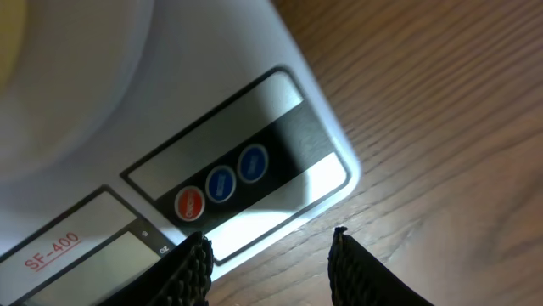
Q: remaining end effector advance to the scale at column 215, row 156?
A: 0.016 meters.
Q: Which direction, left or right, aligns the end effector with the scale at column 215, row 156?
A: Left.
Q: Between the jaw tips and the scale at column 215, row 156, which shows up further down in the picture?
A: The jaw tips.
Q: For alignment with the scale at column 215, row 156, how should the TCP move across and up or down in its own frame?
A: 0.020 meters left / 0.028 meters up.
